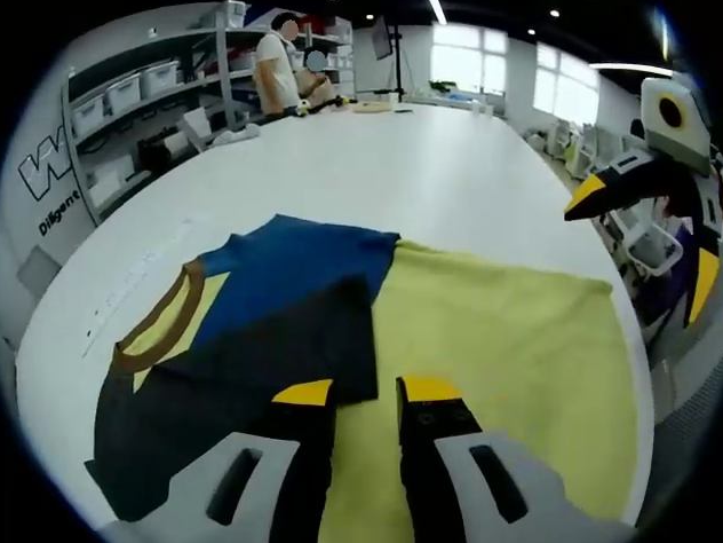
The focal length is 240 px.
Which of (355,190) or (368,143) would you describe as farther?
(368,143)

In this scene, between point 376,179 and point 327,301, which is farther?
point 376,179

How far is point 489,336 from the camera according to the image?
0.145 meters

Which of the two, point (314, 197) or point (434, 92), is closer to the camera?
point (314, 197)

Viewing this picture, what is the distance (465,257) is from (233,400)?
0.684ft

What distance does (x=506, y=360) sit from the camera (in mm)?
130

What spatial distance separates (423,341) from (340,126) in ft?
2.509

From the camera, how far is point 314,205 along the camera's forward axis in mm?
286

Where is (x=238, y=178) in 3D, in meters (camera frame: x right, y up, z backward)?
(-0.238, 0.180, -0.403)

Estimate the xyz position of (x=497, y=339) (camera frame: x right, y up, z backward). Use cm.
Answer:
(9.2, -4.6, -14.2)

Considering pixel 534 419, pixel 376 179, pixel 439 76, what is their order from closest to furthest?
pixel 534 419, pixel 376 179, pixel 439 76

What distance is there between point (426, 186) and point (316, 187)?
15.4 centimetres

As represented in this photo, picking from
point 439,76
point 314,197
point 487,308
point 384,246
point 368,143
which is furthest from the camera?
point 439,76

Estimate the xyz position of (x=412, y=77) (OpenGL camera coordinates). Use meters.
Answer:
(1.003, 3.929, -3.690)

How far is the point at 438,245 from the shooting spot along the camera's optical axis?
0.713 ft

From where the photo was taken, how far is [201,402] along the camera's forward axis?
0.111m

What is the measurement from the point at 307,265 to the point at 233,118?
94.47 inches

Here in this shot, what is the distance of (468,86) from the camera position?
3.642 meters

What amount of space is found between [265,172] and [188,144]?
6.283ft

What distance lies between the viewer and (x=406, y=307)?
0.552ft

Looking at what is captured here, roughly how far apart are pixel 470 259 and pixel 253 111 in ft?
10.339

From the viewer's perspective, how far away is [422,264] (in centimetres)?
19.7

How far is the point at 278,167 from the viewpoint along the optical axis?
0.413 m
